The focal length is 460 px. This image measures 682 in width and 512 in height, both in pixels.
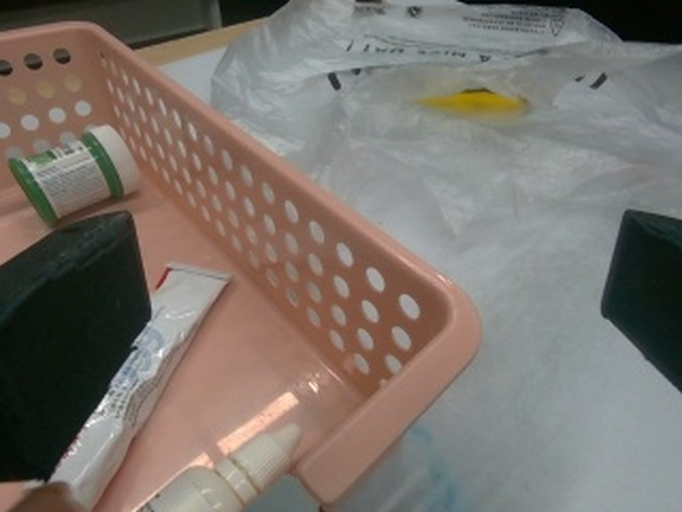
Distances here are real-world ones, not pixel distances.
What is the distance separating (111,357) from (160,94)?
18.5cm

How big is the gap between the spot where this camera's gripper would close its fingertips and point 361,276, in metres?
0.052

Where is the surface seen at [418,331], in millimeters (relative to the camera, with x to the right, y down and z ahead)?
(25, 24, 146)

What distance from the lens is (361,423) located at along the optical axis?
0.102 meters

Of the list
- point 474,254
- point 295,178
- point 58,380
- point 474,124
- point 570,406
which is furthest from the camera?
point 474,124

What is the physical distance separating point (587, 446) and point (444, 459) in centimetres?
5.9

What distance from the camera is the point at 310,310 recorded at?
7.84 inches

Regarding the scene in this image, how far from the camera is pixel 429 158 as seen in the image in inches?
12.75

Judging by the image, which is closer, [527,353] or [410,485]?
[410,485]

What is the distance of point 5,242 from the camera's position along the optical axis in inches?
10.07

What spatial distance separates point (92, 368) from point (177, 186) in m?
0.205

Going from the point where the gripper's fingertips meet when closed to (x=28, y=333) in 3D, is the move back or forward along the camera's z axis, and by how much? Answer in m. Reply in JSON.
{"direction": "back", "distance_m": 0.049}

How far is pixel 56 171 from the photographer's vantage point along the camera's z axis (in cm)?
24.8

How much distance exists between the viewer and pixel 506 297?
23.9cm

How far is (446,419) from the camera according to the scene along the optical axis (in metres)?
0.193

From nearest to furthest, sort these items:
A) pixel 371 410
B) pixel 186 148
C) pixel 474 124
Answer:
pixel 371 410
pixel 186 148
pixel 474 124

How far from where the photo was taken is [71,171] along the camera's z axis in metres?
0.251

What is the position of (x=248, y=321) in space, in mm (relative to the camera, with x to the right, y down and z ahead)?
(-44, 31, 222)

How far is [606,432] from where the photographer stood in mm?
189

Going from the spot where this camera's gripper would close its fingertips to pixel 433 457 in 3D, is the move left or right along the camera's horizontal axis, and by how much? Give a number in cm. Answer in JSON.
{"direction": "right", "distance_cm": 2.9}

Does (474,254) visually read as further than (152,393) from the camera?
Yes

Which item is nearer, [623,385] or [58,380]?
[58,380]

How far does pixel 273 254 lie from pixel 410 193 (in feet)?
0.412

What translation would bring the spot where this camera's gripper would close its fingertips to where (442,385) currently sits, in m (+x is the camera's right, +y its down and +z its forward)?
(0.017, 0.036, 0.003)

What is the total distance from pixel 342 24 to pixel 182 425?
1.379 feet

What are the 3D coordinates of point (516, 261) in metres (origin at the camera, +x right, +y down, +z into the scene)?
(0.099, 0.003, 0.258)

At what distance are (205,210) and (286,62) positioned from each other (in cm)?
23.1
